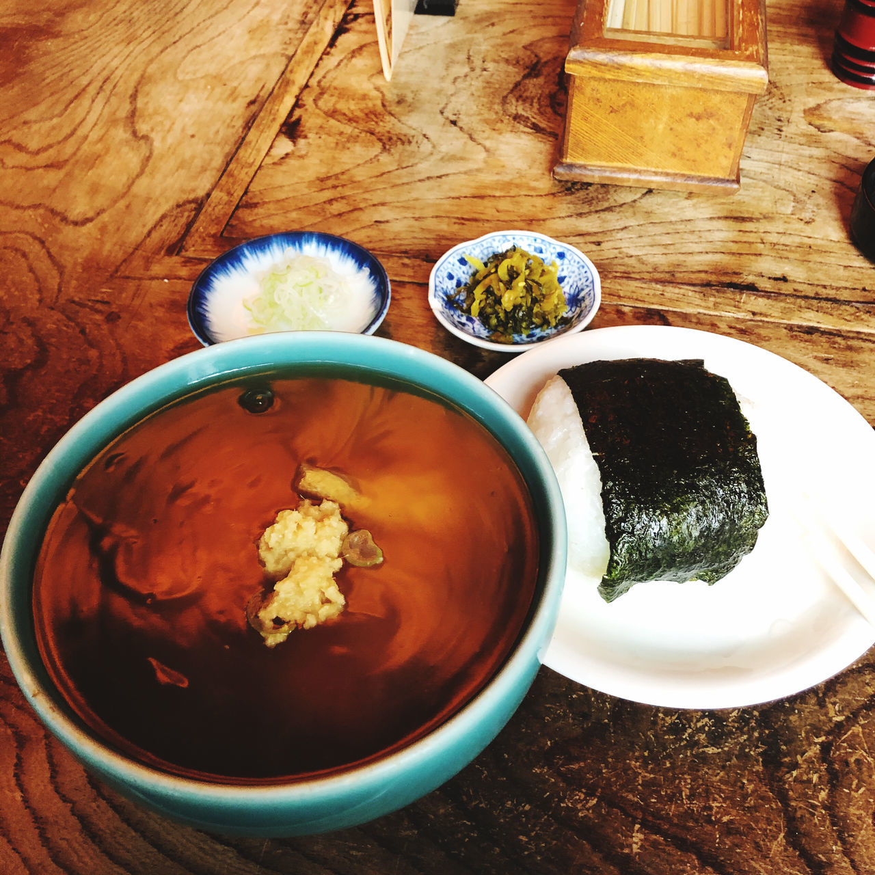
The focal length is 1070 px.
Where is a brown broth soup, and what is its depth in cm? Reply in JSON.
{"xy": [205, 569], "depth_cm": 33.7}
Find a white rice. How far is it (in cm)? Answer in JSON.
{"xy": [573, 475], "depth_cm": 42.0}
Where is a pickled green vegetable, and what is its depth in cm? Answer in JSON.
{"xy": [513, 294], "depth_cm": 50.0}
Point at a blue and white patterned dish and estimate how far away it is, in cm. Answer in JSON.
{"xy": [268, 252], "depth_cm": 51.3}
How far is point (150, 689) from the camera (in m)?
0.319
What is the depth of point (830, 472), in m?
0.431
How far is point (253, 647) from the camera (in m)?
0.324
